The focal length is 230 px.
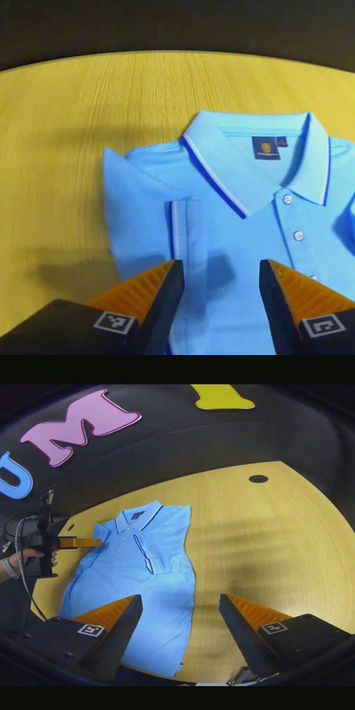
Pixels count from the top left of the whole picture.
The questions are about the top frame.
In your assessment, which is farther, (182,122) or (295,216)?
(182,122)

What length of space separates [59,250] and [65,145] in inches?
4.49

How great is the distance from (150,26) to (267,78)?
186 millimetres

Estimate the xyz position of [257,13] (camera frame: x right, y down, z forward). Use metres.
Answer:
(0.089, -0.240, 0.209)

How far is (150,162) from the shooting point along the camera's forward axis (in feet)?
0.666

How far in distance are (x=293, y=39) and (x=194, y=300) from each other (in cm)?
39.2

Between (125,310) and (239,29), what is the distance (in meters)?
0.354

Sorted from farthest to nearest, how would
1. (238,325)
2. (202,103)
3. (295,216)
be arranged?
(202,103), (295,216), (238,325)

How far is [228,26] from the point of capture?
0.783ft

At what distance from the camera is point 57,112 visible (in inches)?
9.21

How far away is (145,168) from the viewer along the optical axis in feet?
0.654

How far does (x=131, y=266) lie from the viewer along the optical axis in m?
0.155

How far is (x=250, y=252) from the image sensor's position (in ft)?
0.540

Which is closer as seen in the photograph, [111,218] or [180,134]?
[111,218]

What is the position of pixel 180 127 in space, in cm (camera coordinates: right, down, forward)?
(0.2, -5.8, 23.1)

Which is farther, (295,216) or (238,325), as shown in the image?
(295,216)

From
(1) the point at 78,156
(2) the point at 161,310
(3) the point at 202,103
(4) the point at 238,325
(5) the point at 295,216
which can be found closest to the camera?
(2) the point at 161,310

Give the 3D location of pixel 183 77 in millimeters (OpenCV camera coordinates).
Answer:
(2, -146, 270)

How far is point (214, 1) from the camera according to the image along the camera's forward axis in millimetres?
194

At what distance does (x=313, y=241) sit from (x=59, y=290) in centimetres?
21.7

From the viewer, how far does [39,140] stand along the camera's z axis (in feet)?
0.708

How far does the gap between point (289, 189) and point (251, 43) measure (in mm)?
258

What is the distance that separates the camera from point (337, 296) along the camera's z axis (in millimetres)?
79
